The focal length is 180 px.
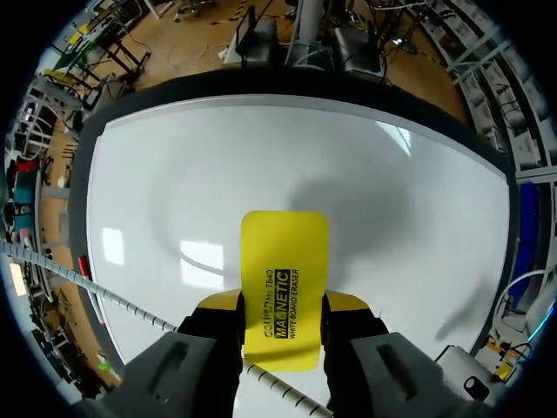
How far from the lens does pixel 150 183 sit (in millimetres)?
173

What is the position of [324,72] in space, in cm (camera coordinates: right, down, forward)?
(5.2, -17.6, 17.7)

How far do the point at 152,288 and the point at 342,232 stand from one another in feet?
0.772

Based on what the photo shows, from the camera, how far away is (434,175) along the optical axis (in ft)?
0.568

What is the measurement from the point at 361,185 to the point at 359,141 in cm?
4.8

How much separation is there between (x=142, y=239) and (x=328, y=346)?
22.2 cm

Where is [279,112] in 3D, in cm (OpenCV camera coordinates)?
(-0.3, -10.6, 17.3)

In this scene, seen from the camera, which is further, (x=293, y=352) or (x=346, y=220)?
(x=346, y=220)

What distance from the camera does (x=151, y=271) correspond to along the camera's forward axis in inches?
6.84

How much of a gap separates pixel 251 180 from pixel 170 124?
0.131 meters

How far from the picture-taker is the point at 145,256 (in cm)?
17.4

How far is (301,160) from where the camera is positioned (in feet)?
0.569

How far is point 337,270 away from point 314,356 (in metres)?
0.102

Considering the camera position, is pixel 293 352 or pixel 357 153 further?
pixel 357 153

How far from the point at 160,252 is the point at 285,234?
0.168 meters

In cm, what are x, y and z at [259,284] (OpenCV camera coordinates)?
(-1.2, 3.6, 8.8)

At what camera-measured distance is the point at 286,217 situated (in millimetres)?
91

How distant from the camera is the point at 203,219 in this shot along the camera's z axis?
174 millimetres

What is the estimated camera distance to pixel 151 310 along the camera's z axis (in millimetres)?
174

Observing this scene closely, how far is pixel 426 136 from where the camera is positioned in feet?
0.568

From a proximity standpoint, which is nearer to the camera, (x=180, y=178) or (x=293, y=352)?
(x=293, y=352)
